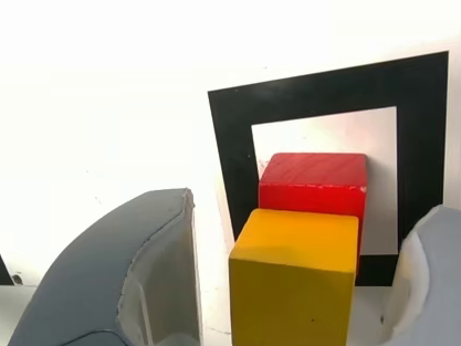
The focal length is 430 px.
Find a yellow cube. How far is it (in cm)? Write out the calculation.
Pixel: (293, 259)
Endpoints: (231, 281), (352, 291)
Apparent size = √((352 − 231)² + (291 − 281)²) = 121 px
True size ≈ 3.9 cm
Distance from the camera = focal length × true size ÷ apparent size = 430 × 3.9 ÷ 121 = 13.9 cm
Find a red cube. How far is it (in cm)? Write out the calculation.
Pixel: (320, 182)
Endpoints: (259, 193), (364, 202)
Apparent size = √((364 − 259)² + (202 − 193)²) = 105 px
True size ≈ 3.9 cm
Distance from the camera = focal length × true size ÷ apparent size = 430 × 3.9 ÷ 105 = 16.0 cm
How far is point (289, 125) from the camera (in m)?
0.19
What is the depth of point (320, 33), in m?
0.17
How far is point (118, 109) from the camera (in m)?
0.22
